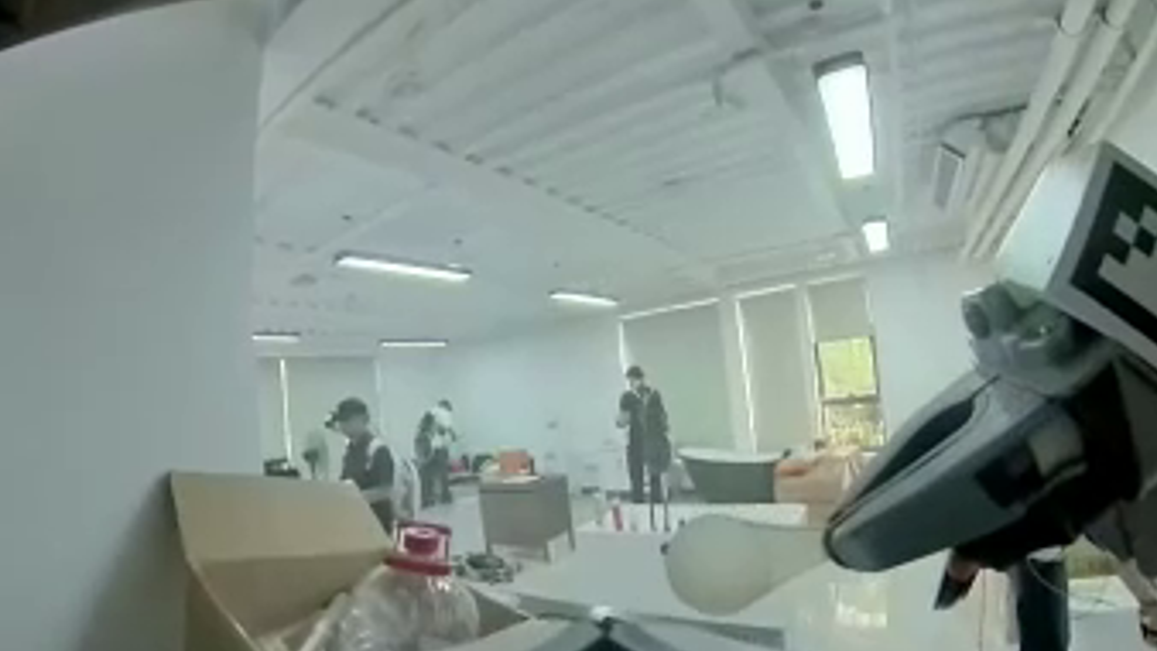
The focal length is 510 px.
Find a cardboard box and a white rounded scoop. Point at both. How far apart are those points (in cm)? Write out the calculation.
Cardboard box: pixel (272, 549), depth ≈ 106.1 cm
White rounded scoop: pixel (720, 567), depth ≈ 21.0 cm
Offset in the image plane ≈ 86.8 cm
Depth offset = 106.1 - 21.0 = 85.1 cm
Straight-line distance = sqrt(offset in the image plane^2 + depth offset^2) = sqrt(86.8^2 + 85.1^2) = 121.6 cm
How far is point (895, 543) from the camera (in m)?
0.178
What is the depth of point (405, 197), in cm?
303.5
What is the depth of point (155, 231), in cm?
98.9
